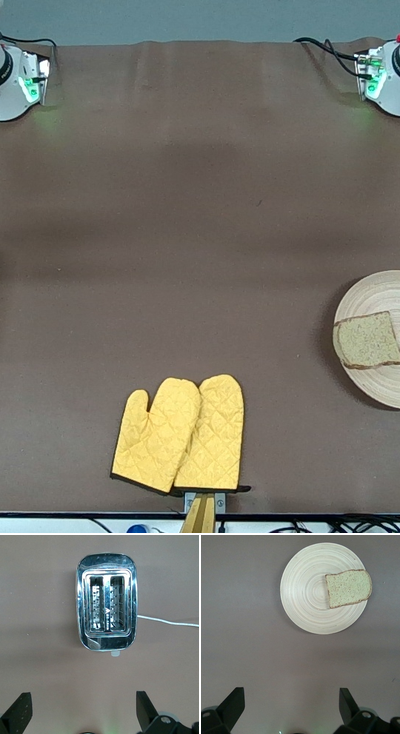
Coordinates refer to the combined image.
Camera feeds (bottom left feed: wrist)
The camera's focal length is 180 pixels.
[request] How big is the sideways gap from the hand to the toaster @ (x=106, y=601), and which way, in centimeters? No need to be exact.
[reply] 4 cm right.
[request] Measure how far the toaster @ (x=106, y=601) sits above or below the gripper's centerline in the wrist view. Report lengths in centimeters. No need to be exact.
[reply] 10 cm up.
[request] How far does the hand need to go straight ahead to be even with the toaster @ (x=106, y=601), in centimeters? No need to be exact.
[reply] 30 cm.
